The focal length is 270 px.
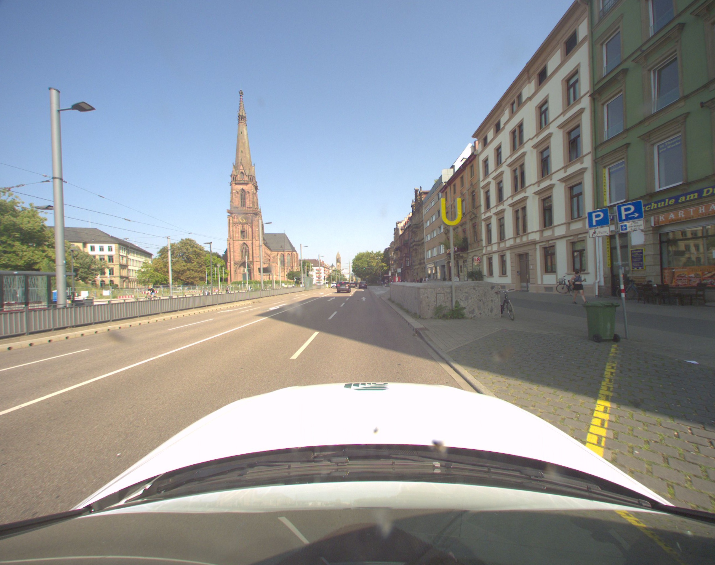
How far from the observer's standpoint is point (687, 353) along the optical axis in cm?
518

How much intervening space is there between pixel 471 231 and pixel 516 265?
33.3ft

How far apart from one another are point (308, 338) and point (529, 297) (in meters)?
16.0

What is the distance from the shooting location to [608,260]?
14606 millimetres

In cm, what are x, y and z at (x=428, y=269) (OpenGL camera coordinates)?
(1329, 222, -5392)

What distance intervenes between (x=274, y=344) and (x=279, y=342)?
0.99ft

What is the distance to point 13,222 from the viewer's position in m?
46.9

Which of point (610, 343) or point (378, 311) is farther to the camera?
point (378, 311)

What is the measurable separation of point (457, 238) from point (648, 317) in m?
25.7

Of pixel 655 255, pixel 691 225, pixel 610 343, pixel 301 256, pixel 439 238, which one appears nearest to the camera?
pixel 610 343

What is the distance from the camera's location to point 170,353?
602 cm

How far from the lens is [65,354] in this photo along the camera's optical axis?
6748 millimetres

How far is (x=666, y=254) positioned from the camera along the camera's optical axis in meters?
13.1

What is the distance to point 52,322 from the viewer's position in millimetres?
9493

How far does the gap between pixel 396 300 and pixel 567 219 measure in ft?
40.0

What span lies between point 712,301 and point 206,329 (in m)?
19.0

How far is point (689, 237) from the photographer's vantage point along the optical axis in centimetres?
1308

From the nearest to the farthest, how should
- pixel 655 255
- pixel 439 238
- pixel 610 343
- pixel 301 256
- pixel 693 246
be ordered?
pixel 610 343 < pixel 655 255 < pixel 693 246 < pixel 439 238 < pixel 301 256

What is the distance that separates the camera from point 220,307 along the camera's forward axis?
64.4 feet

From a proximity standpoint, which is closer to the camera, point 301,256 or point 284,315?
point 284,315

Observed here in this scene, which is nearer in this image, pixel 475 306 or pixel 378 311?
pixel 475 306

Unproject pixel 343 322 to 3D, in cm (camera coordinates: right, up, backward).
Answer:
(-73, -159, -1039)

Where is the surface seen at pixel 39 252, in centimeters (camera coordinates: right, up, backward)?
(-6240, 544, -5160)
